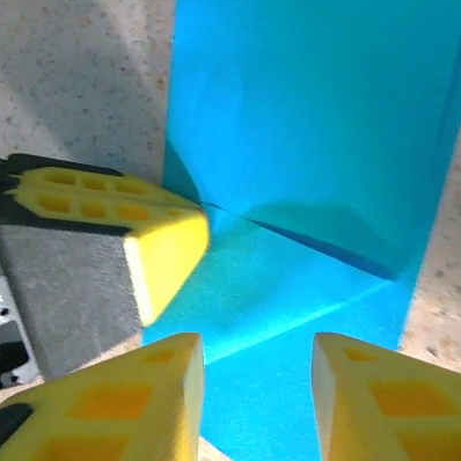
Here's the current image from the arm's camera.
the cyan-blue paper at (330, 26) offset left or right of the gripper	2.2 cm right.
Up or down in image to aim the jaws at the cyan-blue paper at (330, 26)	Up.
